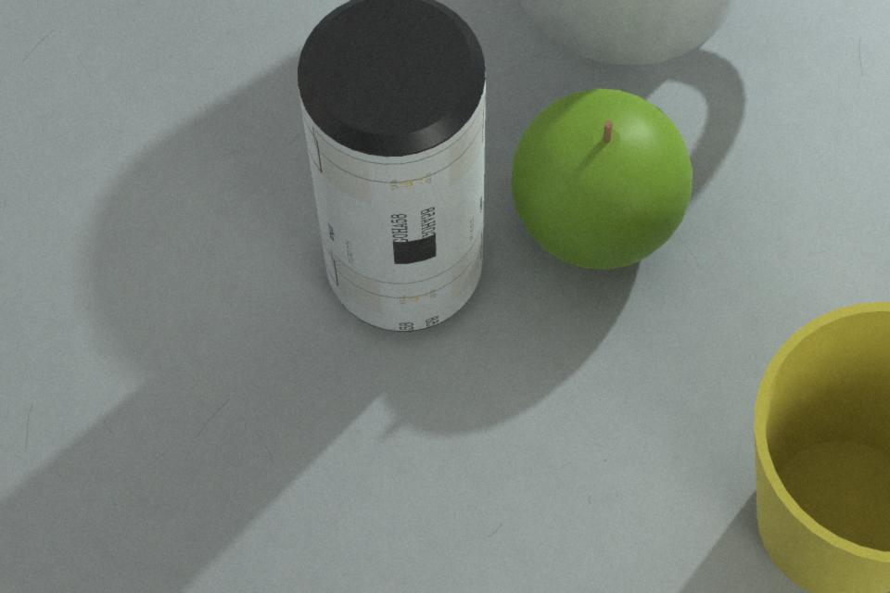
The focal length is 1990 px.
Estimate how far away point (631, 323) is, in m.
0.67
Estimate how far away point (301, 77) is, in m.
0.56
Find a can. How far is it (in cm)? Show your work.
Pixel: (397, 157)
Opposite edges: (311, 165), (483, 165)
Apparent size = 483 - 311 = 172 px
Physical size ≈ 5.1 cm
Distance from the camera = focal length × physical size / apparent size = 1990 × 5.1 / 172 = 59.0 cm
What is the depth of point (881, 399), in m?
0.62
